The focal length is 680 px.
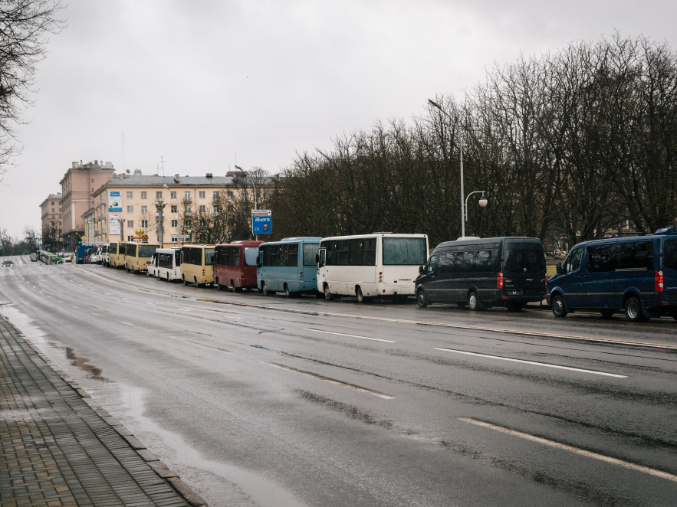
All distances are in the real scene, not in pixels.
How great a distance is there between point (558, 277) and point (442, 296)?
19.9 ft

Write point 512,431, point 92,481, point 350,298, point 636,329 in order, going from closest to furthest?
point 92,481 → point 512,431 → point 636,329 → point 350,298

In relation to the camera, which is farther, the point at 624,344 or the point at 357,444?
the point at 624,344

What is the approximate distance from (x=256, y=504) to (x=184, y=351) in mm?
10368

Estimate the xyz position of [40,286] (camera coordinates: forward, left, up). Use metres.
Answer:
(54.30, 23.51, -2.63)

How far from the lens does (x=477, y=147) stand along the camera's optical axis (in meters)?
37.6

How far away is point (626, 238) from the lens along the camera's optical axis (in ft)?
63.5

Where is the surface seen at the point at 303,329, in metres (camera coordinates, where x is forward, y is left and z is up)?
(19.36, 0.97, -2.16)

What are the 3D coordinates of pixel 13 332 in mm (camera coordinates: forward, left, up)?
(20914, 9866, -2386)

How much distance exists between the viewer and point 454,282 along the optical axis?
26.4 metres

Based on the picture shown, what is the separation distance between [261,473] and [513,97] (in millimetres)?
34925

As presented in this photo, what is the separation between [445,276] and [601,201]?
11627 millimetres

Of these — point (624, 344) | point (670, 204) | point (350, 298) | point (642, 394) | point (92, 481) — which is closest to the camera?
point (92, 481)

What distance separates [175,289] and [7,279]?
26.3m

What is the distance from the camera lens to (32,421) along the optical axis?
8390mm

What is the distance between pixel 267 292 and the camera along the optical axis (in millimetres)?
43454

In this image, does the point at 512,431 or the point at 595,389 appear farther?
the point at 595,389

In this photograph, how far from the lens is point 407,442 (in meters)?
6.98

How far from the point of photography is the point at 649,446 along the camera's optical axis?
6.37 metres

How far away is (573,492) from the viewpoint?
17.3ft

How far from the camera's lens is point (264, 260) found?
41798 millimetres

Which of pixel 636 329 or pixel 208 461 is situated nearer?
pixel 208 461

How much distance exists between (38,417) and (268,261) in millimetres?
32646
